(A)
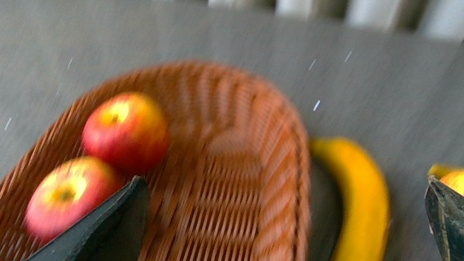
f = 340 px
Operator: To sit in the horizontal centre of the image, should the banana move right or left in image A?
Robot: Left.
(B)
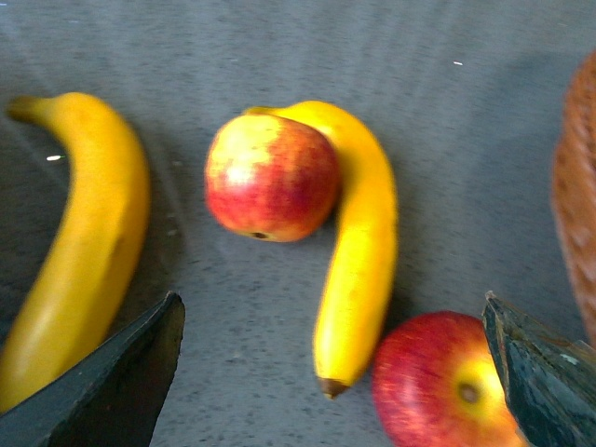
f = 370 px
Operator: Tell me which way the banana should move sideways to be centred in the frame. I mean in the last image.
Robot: Right.
